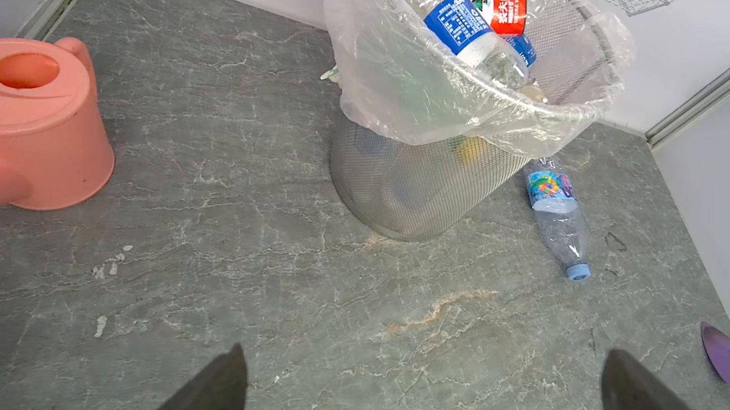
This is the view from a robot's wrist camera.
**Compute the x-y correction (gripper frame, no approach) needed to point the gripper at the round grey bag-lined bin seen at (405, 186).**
0.007 meters to the left, 0.125 meters down.

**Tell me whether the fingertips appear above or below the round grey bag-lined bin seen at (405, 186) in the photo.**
Below.

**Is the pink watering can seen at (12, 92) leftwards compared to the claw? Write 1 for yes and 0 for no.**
1

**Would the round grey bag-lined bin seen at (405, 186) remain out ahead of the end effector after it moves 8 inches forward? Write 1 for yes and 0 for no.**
1

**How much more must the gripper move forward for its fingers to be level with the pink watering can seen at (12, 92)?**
0.229 meters.

